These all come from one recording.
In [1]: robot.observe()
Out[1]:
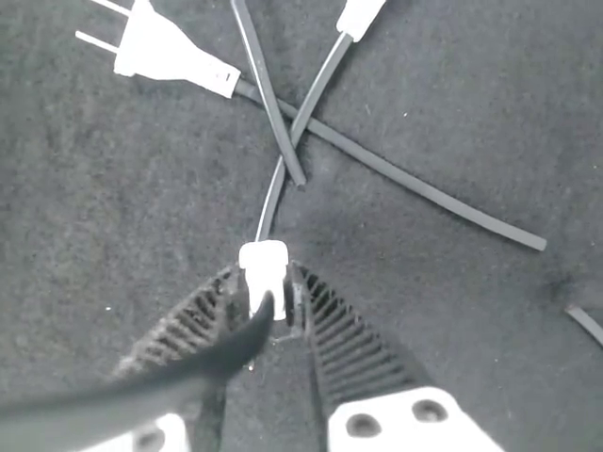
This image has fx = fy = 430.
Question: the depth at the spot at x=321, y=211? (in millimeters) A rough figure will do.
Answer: 159 millimetres

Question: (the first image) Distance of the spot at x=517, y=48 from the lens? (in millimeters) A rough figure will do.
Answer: 152 millimetres

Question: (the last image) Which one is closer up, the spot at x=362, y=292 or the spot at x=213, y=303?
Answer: the spot at x=213, y=303

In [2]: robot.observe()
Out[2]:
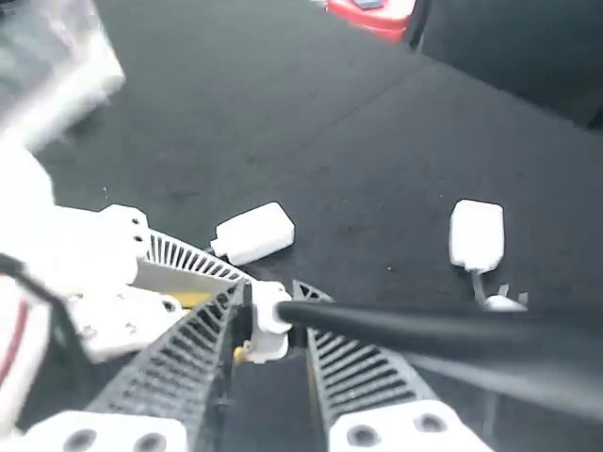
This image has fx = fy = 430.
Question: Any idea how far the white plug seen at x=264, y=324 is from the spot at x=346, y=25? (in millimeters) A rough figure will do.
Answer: 454 millimetres

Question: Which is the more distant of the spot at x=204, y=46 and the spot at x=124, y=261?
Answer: the spot at x=204, y=46

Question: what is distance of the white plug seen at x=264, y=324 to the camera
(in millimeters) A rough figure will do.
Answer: 114 millimetres

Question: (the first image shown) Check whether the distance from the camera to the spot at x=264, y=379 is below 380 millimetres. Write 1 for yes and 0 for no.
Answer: 1

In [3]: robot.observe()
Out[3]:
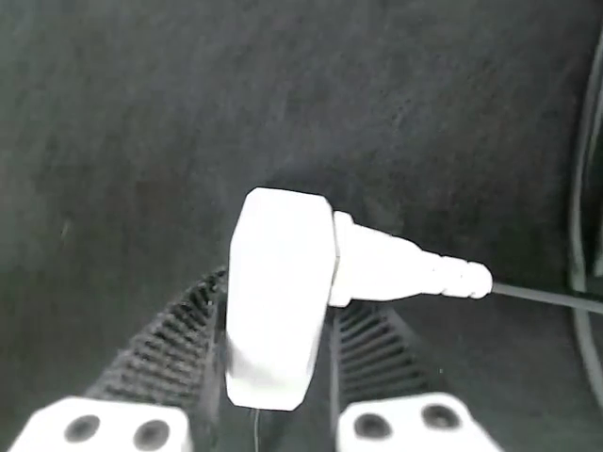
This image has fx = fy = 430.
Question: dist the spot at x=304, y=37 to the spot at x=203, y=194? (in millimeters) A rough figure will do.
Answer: 46 millimetres

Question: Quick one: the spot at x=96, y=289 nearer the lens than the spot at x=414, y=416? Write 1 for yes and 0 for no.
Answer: 0

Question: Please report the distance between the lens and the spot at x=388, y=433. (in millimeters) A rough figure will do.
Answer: 75 millimetres

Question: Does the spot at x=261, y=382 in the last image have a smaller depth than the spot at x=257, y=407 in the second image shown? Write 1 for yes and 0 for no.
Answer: 1

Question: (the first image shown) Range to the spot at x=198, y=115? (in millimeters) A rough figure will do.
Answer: 152 millimetres

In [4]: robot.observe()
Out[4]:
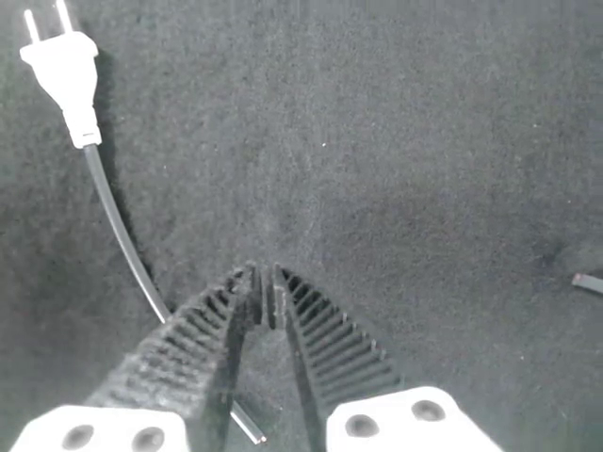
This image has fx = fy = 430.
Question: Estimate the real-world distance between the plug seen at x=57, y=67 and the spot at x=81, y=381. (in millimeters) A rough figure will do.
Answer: 117 millimetres

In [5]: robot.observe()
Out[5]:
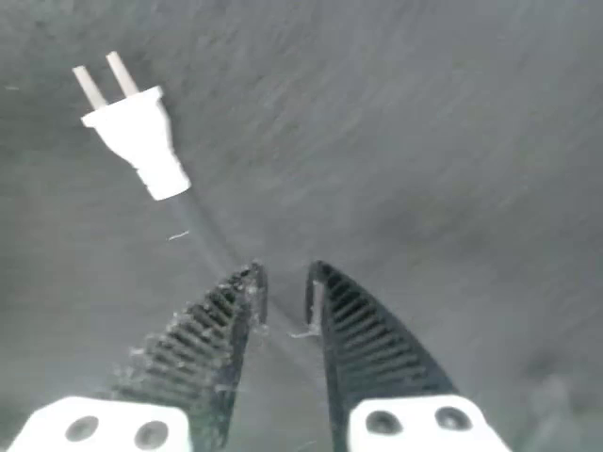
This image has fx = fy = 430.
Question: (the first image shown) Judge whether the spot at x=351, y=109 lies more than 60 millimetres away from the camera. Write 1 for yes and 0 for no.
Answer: 1

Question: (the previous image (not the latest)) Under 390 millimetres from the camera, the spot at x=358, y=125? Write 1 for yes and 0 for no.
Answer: 1

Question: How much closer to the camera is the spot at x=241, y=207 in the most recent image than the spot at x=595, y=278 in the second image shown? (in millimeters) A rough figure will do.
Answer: 113 millimetres

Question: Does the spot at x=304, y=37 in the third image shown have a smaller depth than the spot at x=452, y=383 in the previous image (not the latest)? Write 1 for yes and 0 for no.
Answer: 1

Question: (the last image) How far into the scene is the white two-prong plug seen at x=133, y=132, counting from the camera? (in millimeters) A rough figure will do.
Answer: 153 millimetres

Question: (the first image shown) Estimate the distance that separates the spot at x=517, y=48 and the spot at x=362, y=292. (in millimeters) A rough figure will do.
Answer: 104 millimetres

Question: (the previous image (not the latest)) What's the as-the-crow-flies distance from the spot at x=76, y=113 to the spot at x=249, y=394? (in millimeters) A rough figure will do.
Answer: 121 millimetres

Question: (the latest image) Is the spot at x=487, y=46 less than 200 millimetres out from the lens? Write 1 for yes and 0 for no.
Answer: 1

